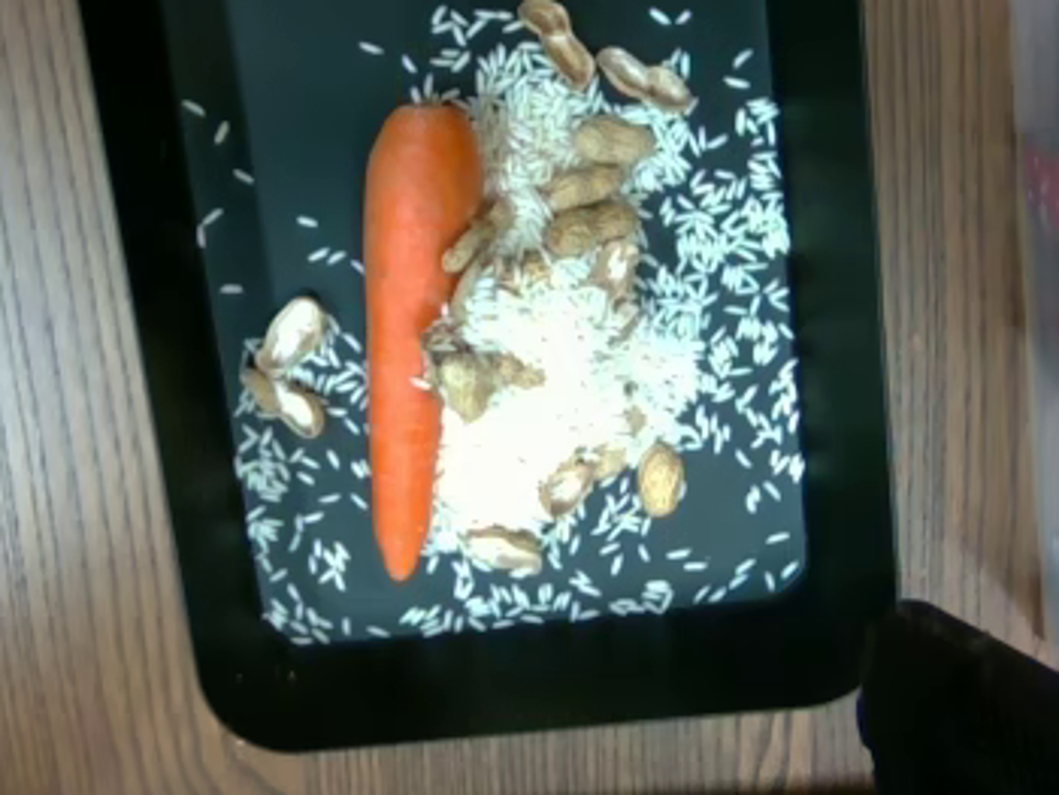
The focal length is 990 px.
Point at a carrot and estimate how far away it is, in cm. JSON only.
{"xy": [428, 167], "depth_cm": 25.5}
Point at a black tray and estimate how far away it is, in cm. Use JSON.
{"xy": [763, 654], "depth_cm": 29.5}
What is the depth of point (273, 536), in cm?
30.1
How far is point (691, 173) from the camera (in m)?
0.276
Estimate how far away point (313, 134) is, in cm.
28.0
